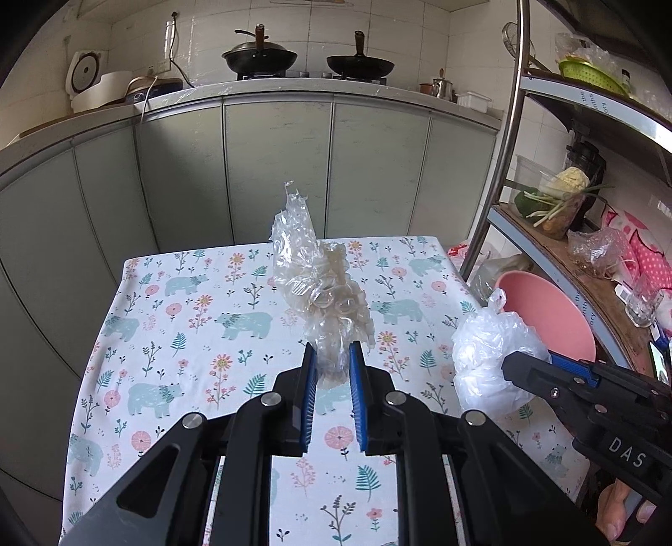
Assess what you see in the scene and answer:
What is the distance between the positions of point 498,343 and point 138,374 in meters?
0.315

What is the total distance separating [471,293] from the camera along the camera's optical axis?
327mm

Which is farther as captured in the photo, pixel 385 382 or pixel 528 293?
pixel 528 293

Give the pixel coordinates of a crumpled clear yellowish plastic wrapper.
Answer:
[318,286]

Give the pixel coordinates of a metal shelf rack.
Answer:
[566, 234]

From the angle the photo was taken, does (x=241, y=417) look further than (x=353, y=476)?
No

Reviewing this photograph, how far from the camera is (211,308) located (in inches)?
11.18

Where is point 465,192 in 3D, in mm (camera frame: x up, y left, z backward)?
(446, -631, -1068)

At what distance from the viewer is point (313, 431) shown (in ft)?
0.623

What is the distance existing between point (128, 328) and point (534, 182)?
82.2 cm

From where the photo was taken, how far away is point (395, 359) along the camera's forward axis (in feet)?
0.835

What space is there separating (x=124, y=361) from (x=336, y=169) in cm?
93.1

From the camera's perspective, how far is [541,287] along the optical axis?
0.371m

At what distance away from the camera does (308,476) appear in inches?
6.26

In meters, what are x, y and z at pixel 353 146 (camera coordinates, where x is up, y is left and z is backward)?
(0.526, -0.075, -0.880)

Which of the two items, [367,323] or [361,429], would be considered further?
[367,323]

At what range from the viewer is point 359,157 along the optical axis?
2.993 feet

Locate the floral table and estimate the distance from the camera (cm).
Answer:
[189, 357], 22.9 cm

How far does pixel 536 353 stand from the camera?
116mm

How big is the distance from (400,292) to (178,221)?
3.281 feet

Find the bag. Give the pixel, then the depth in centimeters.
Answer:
(491, 353), 13.2 centimeters
